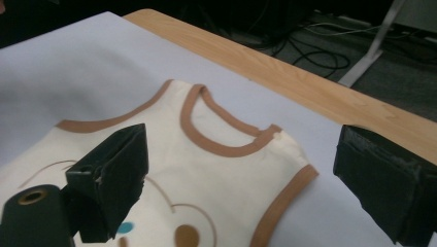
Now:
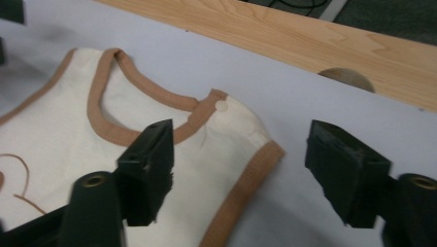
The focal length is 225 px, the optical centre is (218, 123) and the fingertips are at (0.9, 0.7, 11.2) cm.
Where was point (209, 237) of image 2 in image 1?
[261, 226]
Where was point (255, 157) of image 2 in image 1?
[299, 172]
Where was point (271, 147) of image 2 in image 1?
[310, 168]
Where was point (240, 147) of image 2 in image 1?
[289, 164]
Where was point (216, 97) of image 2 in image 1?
[274, 129]
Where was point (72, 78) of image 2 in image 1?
[169, 99]
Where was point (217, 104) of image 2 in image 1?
[275, 134]
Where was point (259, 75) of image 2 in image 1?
[302, 120]
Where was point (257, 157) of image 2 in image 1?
[301, 172]
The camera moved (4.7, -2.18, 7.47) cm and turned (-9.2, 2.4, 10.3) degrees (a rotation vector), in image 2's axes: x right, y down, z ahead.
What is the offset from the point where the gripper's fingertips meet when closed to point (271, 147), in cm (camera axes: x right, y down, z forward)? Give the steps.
Same point in image 1: (310, 168)
Lens distortion: small
With the camera's turn undone = (310, 168) rotated by (9.2, -2.4, -10.3) degrees = (301, 115)
Shift in y = 115 - 147 = -32 px
Pixels from centre = 115 - 123 = -8 px
Depth = (focal length × move down - pixels from centre × move ahead) / shift = (225 × (-2.18) - (-8) × 7.47) / (-32) = (-490.5 - (-59.76)) / (-32) = -430.74 / (-32) = 13.5 cm
Right of the camera = (x - centre x) × depth / focal length = (271 - 218) × 13.5 / 225 = 3.2 cm
Down from the camera = (y - centre y) × depth / focal length = (147 - 123) × 13.5 / 225 = 1.4 cm
Offset = (right, down, depth) - fingertips = (3.2, 1.4, 13.5) - (0.9, 0.7, 11.2) = (2.3, 0.7, 2.3) cm
Between the fingers? no
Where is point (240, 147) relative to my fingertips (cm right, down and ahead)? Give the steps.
Same point in image 1: (289, 164)
Lens distortion: small
With the camera's turn undone = (289, 164) rotated by (9.2, -2.4, -10.3) degrees = (281, 115)
Shift in x = 281 - 240 = 41 px
Pixels from centre = 281 - 218 = 63 px
Depth = (focal length × move right - pixels from centre × move ahead) / shift = (225 × 4.7 - 63 × 7.47) / 41 = (1057.5 - 470.61) / 41 = 586.89 / 41 = 14.3 cm
Right of the camera = (x - centre x) × depth / focal length = (240 - 218) × 14.3 / 225 = 1.4 cm
Down from the camera = (y - centre y) × depth / focal length = (147 - 123) × 14.3 / 225 = 1.5 cm
Offset = (right, down, depth) - fingertips = (1.4, 1.5, 14.3) - (0.9, 0.7, 11.2) = (0.5, 0.8, 3.1) cm
Between the fingers? no
